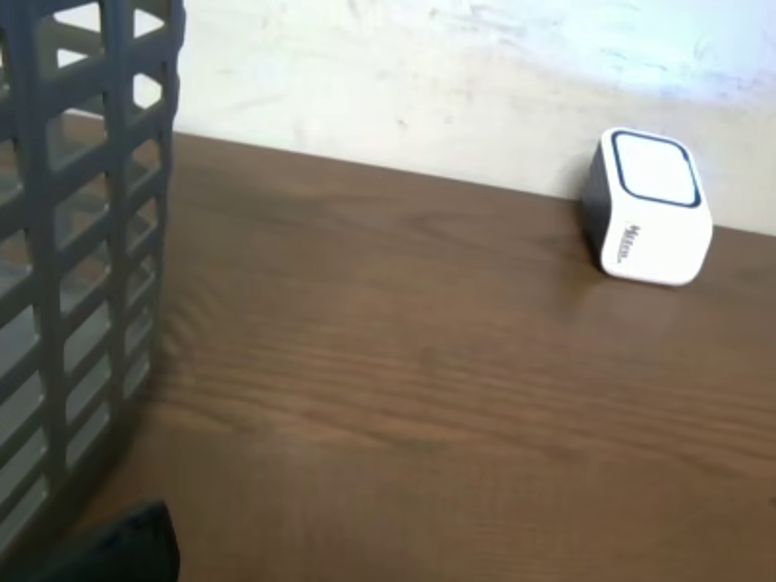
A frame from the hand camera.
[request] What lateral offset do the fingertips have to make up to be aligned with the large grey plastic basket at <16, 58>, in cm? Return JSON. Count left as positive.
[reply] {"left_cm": 9.6}
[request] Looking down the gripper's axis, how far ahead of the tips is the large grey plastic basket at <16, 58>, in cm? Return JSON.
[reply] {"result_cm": 7.0}
